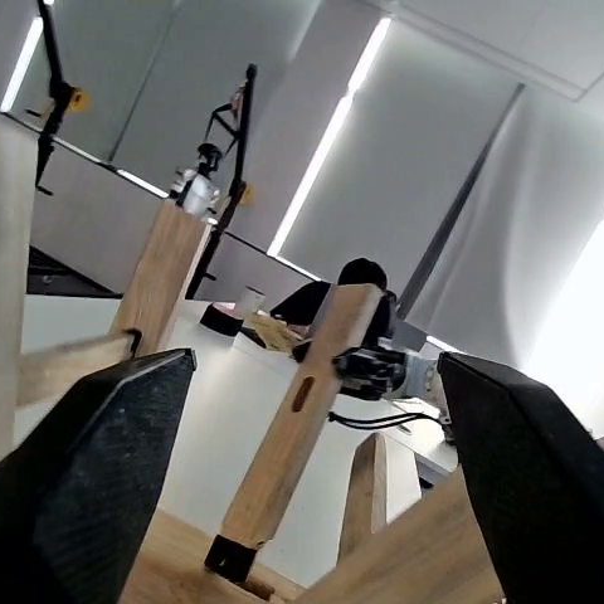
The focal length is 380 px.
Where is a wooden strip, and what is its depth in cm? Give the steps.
Location: (156, 290)
Opposite edges: (140, 330), (188, 214)
Size in pixels = √((188 − 140)² + (330 − 214)²) = 126 px
Real size ≈ 8.3 cm
Distance = focal length × real size / size in pixels = 380 × 8.3 / 126 = 25.0 cm
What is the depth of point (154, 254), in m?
0.255
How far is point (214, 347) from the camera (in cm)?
81.0
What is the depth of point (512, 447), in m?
0.066
